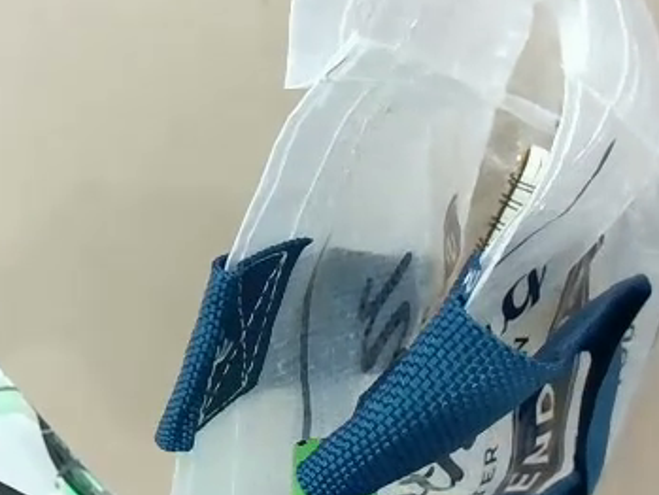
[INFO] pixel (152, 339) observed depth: 50 cm
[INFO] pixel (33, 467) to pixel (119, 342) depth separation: 26 cm
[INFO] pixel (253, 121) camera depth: 44 cm
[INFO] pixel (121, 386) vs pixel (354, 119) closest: Pixel (354, 119)
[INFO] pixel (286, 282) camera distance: 13 cm
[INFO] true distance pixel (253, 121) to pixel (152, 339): 18 cm
